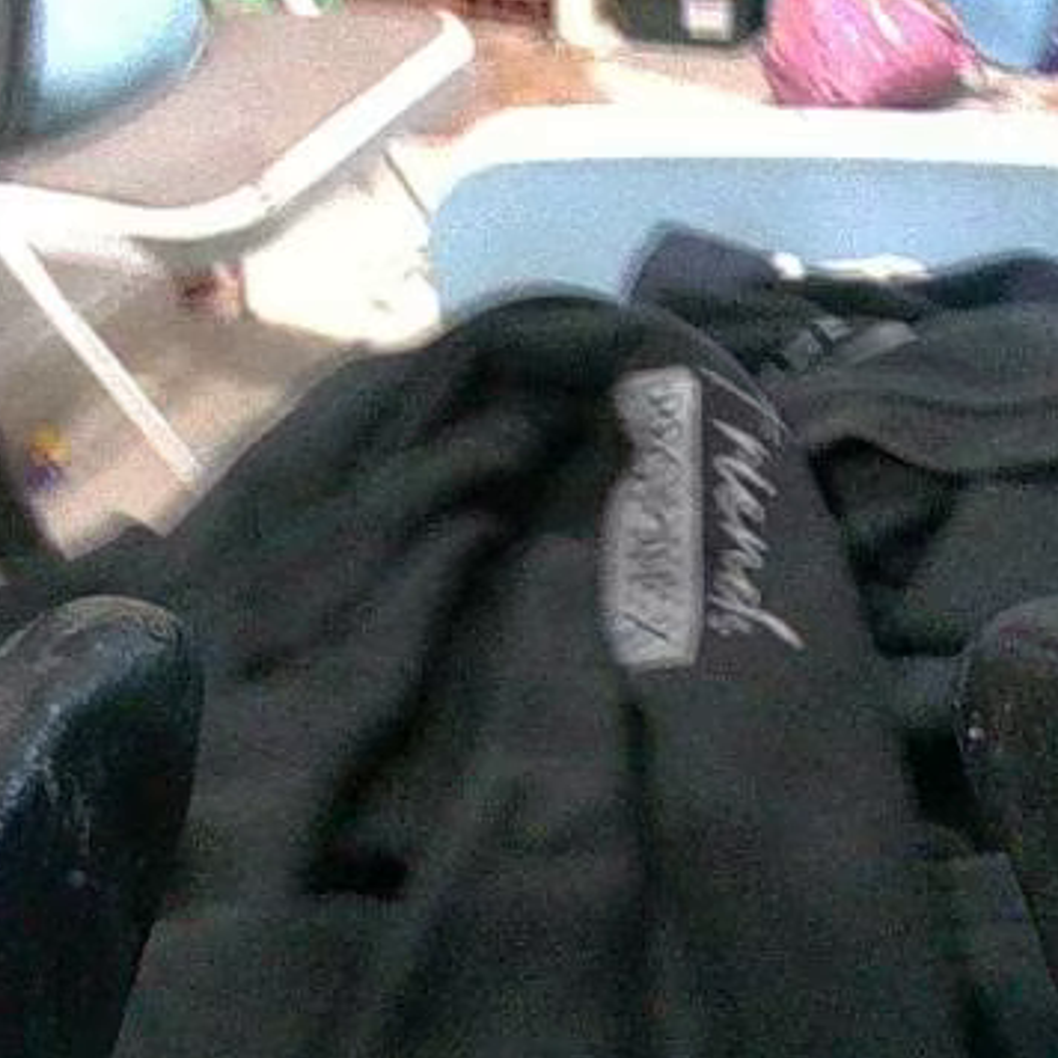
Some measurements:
width of the grey label seen at (693, 509) in scene: 1.8 centimetres
the grey label seen at (693, 509) distance from lens: 21.4 centimetres
